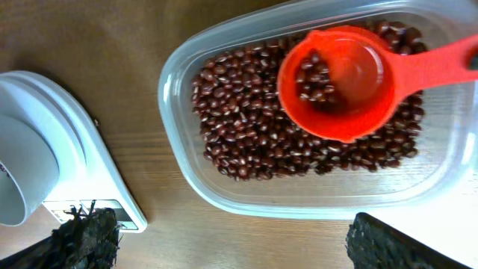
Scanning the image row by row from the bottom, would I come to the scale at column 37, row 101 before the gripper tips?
No.
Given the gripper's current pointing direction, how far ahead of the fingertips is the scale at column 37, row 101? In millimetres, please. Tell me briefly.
150 millimetres from the fingertips.
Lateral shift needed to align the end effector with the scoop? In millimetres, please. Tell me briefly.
Something like 73 millimetres to the right.
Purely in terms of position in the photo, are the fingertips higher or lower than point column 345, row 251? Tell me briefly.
The fingertips are higher in the photo.
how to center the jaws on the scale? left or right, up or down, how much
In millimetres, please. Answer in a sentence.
Move 193 millimetres to the left and 3 millimetres up.
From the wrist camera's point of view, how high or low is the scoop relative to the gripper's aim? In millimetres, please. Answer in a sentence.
That's 47 millimetres up, gripper frame.
